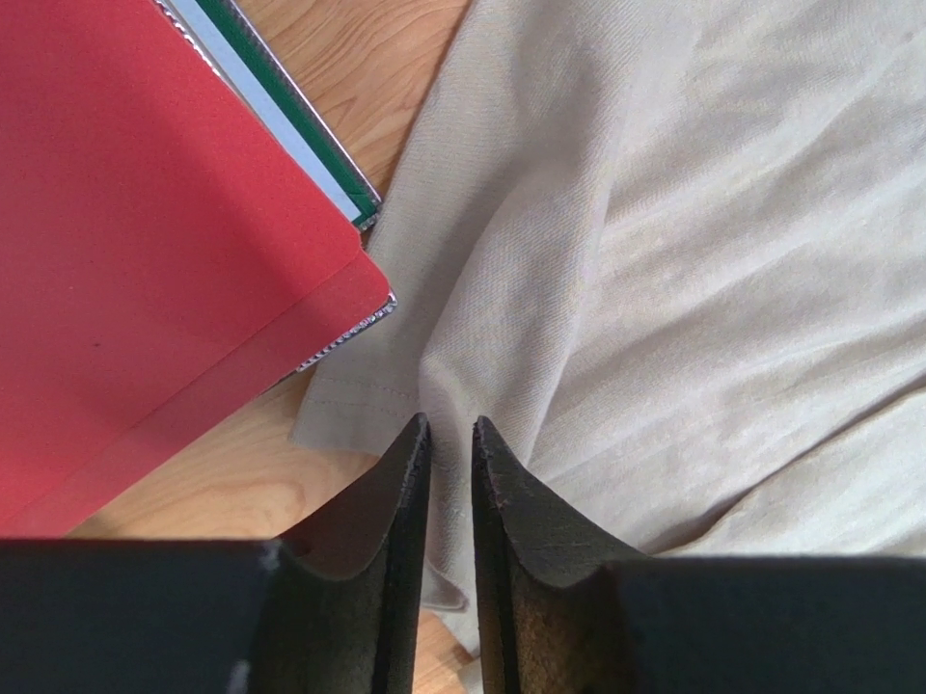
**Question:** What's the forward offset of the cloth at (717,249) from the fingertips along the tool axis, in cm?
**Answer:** 5.9

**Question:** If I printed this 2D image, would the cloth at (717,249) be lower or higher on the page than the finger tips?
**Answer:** higher

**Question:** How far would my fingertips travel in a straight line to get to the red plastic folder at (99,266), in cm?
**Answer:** 8.1

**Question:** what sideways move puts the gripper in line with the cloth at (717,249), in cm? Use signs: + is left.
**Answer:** -7.7

